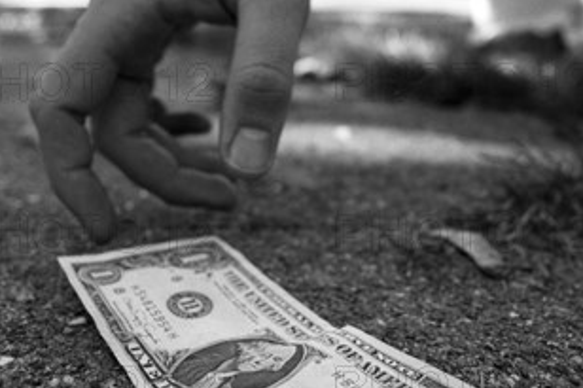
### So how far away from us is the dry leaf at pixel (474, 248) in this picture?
34 cm.

